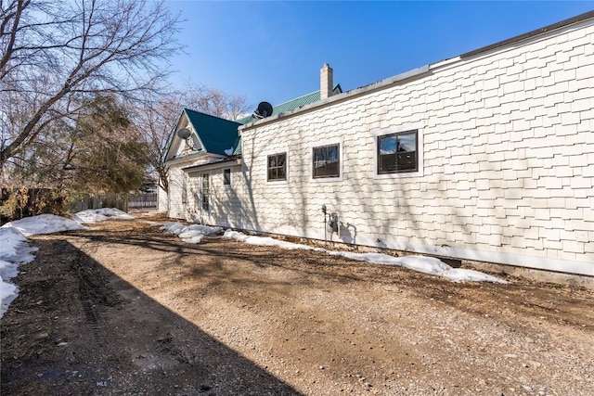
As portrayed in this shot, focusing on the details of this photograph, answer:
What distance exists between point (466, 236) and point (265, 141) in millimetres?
6534

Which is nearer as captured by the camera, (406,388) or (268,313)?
(406,388)

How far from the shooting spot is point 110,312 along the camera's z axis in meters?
3.43

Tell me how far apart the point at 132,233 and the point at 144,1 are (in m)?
8.09

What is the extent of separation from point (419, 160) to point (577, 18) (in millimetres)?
3094

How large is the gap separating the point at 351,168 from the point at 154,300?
5175 mm

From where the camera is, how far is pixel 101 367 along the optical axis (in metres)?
2.24

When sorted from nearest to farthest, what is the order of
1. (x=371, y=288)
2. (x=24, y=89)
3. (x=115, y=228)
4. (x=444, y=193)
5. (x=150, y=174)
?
(x=371, y=288) < (x=444, y=193) < (x=24, y=89) < (x=115, y=228) < (x=150, y=174)

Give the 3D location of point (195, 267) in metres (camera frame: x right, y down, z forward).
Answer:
(-2.03, 1.39, 5.59)

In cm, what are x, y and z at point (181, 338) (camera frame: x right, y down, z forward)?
(-115, 139, 278)

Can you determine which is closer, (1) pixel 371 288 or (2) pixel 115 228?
(1) pixel 371 288

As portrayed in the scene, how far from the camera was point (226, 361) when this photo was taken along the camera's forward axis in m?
2.36

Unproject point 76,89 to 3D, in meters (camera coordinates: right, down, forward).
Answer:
(-6.83, -3.36, 8.69)

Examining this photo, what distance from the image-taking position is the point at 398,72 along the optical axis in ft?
21.4

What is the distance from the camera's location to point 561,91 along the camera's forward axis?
4.44m

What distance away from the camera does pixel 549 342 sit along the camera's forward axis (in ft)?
8.66

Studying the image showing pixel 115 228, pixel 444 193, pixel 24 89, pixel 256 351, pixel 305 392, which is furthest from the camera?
pixel 115 228

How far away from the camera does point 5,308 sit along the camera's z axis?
136 inches

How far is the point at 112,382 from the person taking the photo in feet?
6.76

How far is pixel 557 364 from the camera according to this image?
229cm

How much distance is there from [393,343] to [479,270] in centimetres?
354

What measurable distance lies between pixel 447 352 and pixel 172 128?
73.0 ft

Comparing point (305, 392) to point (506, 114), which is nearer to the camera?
point (305, 392)
